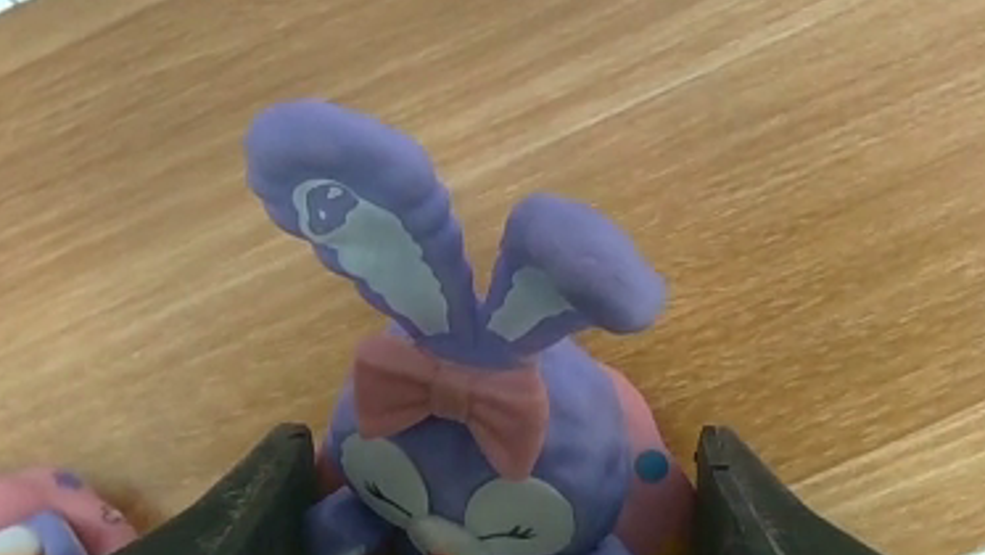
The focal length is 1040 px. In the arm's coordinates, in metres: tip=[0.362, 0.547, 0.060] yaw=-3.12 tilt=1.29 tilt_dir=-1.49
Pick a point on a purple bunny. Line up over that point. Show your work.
Purple bunny: pixel (476, 445)
Going straight down, the gripper lands at: (513, 457)
Gap right in the image ≈ 0.004 m
Gap up in the image ≈ -0.008 m
Image right, in the arm's axes = (cos(yaw), sin(yaw)) = (cos(-3.12), sin(-3.12)) = (-1.000, -0.022)
Image up, in the arm's axes = (-sin(yaw), cos(yaw)) = (0.022, -1.000)
Move = gap right × image right + gap up × image up = 0.004 × (-1.000, -0.022) + (-0.008) × (0.022, -1.000) = (-0.004, 0.008) m
Goal = tip + move = (0.362, 0.547) + (-0.004, 0.008) = (0.358, 0.555) m
Distance to move = √((-0.004)² + 0.008²) = 0.009 m
Lined up before the move (within 0.02 m)? 0.009 < 0.02, so yes
